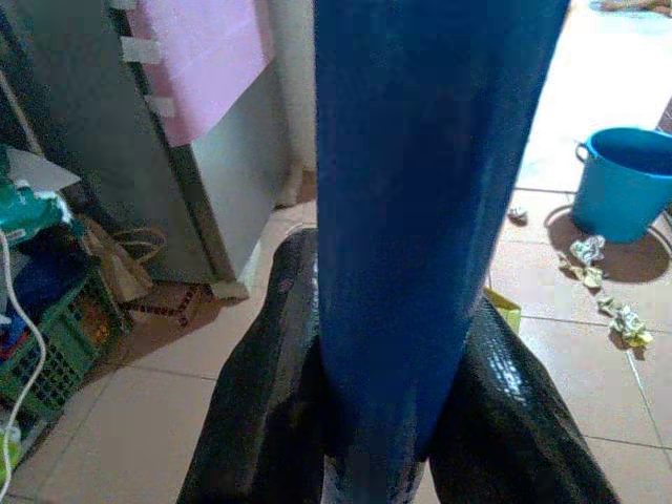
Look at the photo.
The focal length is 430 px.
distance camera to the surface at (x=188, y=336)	104 centimeters.
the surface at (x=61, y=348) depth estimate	82 centimeters.
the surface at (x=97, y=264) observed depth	89 centimeters.
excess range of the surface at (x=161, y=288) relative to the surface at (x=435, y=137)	105 centimeters.
